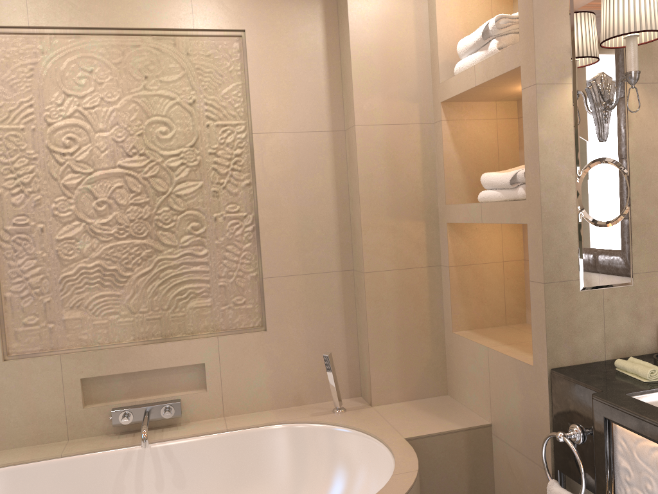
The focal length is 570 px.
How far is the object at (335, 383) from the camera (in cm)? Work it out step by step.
Edge pixels: (325, 354), (340, 413)
Actual size ≈ 26.6 cm
Size in the image = sqrt((340 - 325)^2 + (413 - 354)^2) = 61 px
Depth = focal length * actual size / size in the image = 570 * 26.6 / 61 = 248.6 cm
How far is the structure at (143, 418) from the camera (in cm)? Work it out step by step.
Edge pixels: (112, 423), (181, 413)
Actual size ≈ 28.6 cm
Size in the image = sqrt((181 - 112)^2 + (423 - 413)^2) = 70 px
Depth = focal length * actual size / size in the image = 570 * 28.6 / 70 = 232.9 cm
